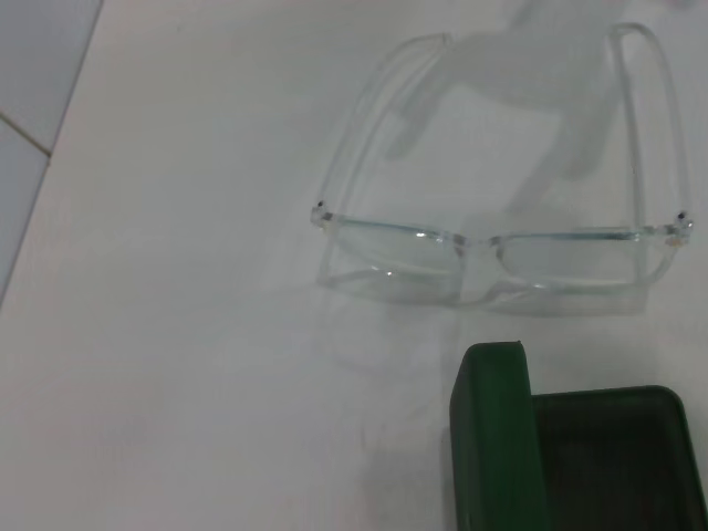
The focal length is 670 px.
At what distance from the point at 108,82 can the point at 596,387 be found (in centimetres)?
36.1

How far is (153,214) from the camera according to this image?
1.268 feet

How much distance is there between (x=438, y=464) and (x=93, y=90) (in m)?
0.340

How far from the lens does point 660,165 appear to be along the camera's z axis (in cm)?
28.9

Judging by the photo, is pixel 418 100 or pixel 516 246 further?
pixel 418 100

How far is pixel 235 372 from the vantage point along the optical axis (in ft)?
1.052

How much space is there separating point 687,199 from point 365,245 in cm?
13.9

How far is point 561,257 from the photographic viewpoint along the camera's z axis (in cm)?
28.7

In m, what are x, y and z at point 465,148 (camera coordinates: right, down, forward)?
(0.058, -0.059, 0.329)

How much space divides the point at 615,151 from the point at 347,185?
0.416 ft

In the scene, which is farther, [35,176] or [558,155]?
[35,176]

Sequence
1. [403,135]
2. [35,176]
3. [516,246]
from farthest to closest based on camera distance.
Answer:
[35,176]
[403,135]
[516,246]

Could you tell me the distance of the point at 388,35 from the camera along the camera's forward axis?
381 millimetres

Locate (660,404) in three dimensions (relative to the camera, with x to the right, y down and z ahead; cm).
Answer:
(10.9, 4.7, 23.6)

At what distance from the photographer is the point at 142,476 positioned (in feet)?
1.032

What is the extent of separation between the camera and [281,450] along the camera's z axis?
11.59 inches

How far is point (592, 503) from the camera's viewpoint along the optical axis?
234mm
